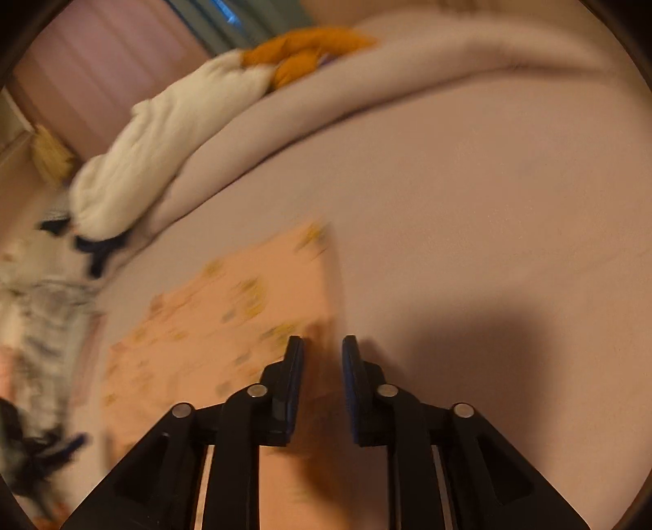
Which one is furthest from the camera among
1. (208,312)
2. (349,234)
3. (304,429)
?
(208,312)

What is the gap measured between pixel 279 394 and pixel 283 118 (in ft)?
1.078

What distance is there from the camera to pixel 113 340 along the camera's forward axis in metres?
0.332

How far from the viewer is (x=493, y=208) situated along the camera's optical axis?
0.127m

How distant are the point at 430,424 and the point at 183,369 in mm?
200

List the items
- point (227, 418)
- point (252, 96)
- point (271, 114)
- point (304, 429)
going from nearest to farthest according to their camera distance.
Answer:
point (227, 418), point (304, 429), point (271, 114), point (252, 96)

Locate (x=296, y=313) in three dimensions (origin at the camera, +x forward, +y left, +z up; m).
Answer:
(0.156, 0.018, -0.022)

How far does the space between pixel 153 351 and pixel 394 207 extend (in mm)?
283

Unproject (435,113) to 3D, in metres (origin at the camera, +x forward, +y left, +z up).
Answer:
(0.209, -0.119, 0.179)

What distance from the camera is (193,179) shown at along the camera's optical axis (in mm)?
357

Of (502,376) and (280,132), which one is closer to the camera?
(502,376)

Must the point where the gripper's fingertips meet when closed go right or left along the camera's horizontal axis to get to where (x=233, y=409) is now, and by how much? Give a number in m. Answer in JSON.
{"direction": "left", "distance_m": 0.030}

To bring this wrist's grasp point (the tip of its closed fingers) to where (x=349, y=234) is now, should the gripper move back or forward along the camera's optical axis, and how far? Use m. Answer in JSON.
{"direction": "forward", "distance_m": 0.047}

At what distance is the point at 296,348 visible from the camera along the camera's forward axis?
10.9 centimetres

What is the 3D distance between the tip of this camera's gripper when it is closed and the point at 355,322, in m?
0.021

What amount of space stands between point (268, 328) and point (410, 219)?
11.8cm

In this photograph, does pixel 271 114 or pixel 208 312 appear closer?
pixel 208 312

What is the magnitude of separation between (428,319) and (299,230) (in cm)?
11.8

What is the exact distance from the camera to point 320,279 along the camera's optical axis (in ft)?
0.524

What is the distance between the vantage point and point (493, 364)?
90 millimetres

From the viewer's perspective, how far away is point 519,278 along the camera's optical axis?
3.96 inches

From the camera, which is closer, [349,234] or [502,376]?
[502,376]

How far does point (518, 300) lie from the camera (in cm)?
9.6

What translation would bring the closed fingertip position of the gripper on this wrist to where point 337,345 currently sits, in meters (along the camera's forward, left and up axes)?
(0.005, -0.005, 0.000)

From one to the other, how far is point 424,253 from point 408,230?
2.2cm

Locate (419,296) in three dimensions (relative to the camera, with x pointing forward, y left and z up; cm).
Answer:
(12.7, -5.0, -0.9)

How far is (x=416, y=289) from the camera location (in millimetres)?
130
